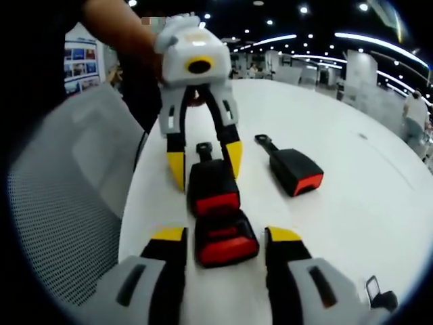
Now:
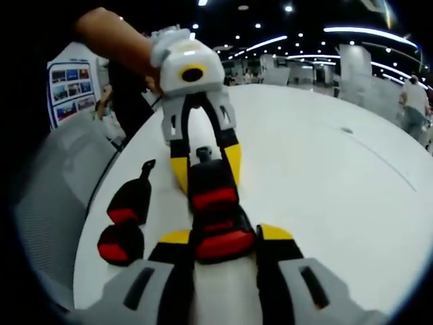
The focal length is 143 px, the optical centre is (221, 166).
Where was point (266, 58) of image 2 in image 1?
[272, 54]
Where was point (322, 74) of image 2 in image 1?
[326, 76]
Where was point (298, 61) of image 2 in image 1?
[303, 60]
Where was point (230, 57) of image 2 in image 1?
[235, 50]
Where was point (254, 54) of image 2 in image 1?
[260, 49]
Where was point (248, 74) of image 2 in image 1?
[253, 69]
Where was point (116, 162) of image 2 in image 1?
[148, 144]
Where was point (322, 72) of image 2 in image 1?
[326, 74]
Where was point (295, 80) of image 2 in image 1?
[299, 79]
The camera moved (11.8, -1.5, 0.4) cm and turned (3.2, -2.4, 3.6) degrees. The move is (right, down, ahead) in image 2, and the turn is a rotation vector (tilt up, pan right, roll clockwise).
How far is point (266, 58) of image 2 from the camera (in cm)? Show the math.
Same point in image 1: (272, 54)
Lens distortion: too large to triangulate
Depth ≈ 411.9 cm
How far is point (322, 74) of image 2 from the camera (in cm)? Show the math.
Same point in image 1: (326, 76)
Lens distortion: too large to triangulate
Depth ≈ 332.2 cm
